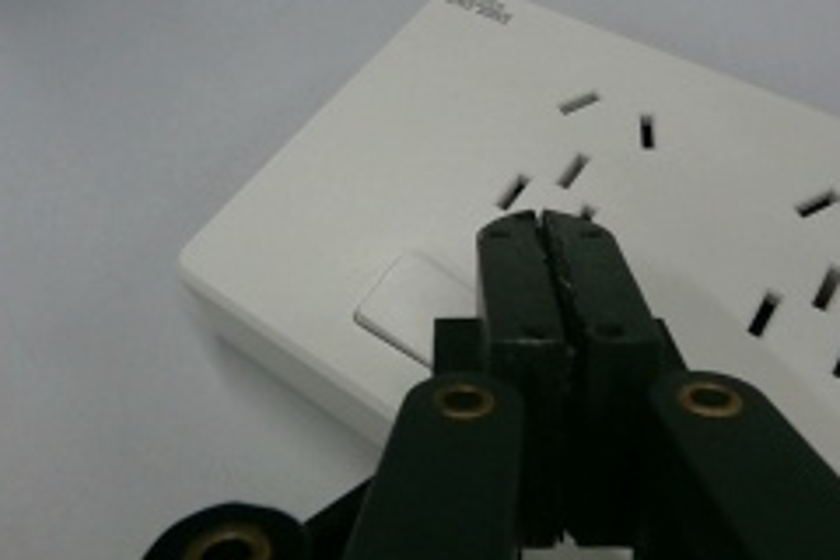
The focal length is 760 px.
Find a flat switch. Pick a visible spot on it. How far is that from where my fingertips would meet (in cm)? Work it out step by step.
Where the fingertips would meet: pixel (531, 271), depth ≈ 11.2 cm
Flat switch: pixel (411, 302), depth ≈ 11.8 cm
Forward = object depth - fingertip depth = 11.8 - 11.2 = 0.6 cm
Right of the fingertips ≈ -1.8 cm
Down from the fingertips ≈ 0.5 cm
Total distance = √(forward² + right² + down²) = √(0.6² + (-1.8)² + 0.5²) = 2.0 cm
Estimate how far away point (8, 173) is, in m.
0.173
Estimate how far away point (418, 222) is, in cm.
12.7
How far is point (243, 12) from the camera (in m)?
0.198
